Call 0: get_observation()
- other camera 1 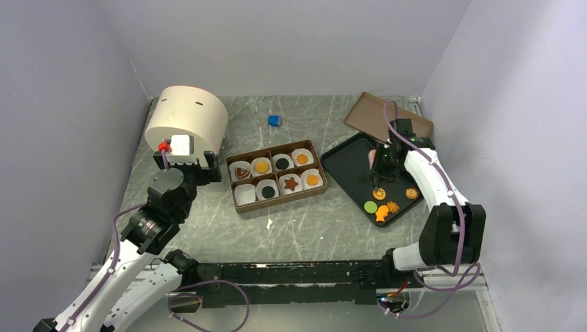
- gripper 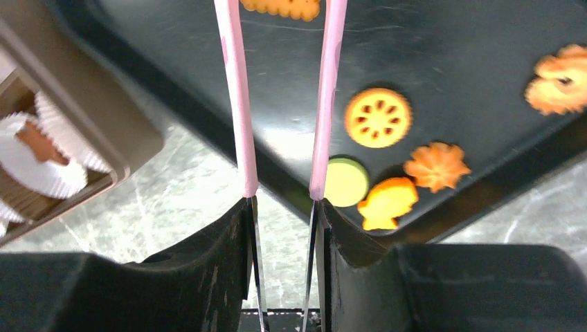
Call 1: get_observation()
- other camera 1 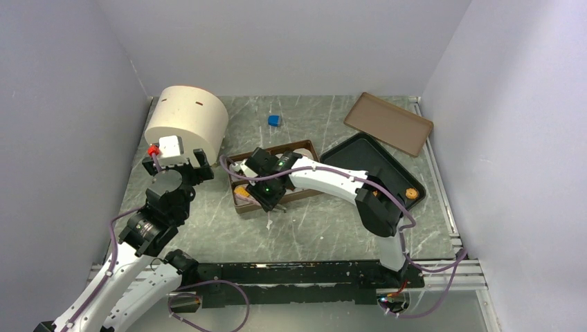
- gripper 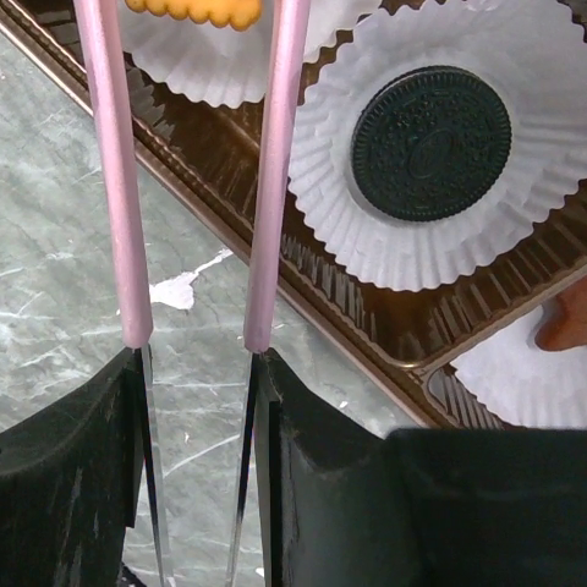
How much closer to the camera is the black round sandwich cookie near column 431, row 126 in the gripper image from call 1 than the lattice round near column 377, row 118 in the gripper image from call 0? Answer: 6.1 cm
